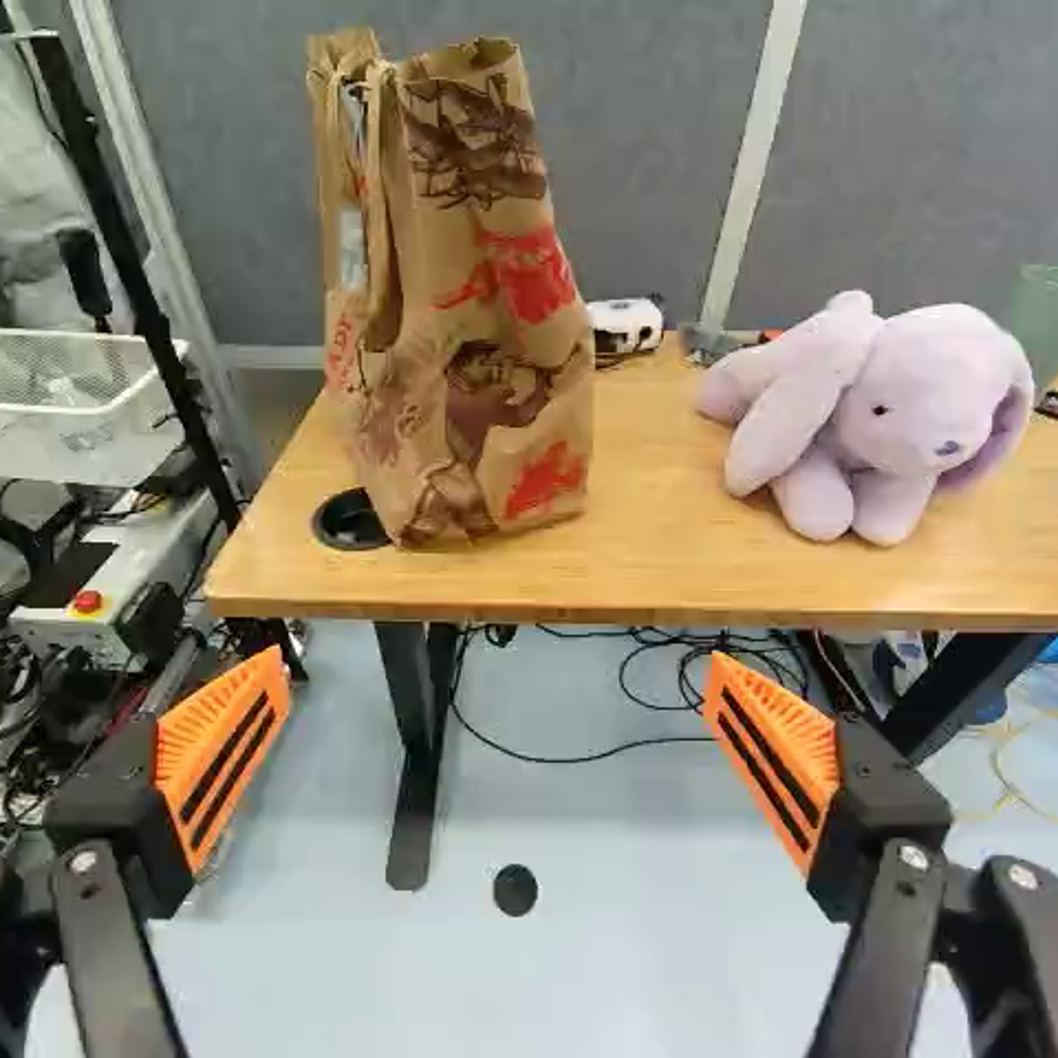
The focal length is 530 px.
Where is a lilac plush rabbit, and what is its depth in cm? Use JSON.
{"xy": [907, 408], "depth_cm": 38.1}
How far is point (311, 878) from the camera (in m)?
0.878
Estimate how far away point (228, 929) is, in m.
0.821
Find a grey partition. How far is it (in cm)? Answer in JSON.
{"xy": [660, 109], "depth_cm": 70.4}
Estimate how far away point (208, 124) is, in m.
0.717
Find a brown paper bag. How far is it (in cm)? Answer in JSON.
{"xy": [488, 333], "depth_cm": 32.6}
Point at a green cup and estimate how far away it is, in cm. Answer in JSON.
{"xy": [1054, 322], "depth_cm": 51.7}
